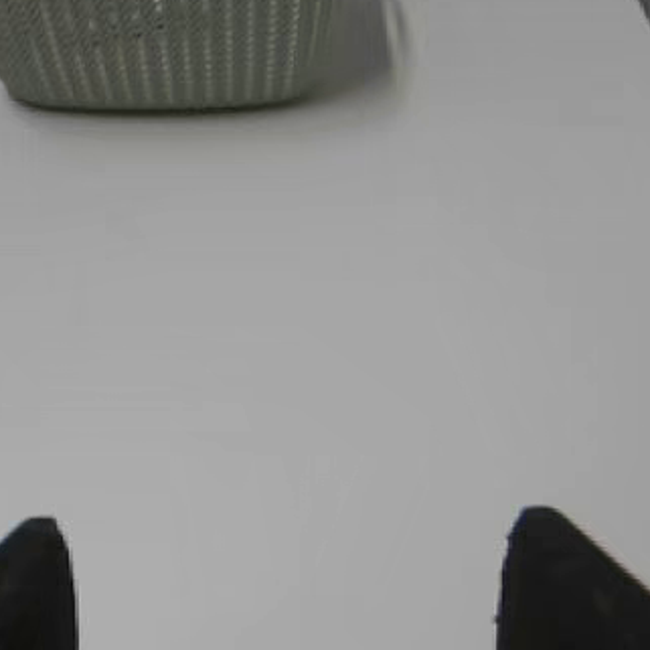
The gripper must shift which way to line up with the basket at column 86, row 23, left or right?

In this image, the basket at column 86, row 23 sits on the gripper's left.

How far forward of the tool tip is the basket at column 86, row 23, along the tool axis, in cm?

Counting only the direction the gripper points, the basket at column 86, row 23 is ahead of the jaw tips by 38.1cm.

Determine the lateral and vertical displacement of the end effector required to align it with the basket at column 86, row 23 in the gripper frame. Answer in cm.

The sideways and vertical offset from the gripper's axis to the basket at column 86, row 23 is 8.7cm to the left and 3.6cm up.

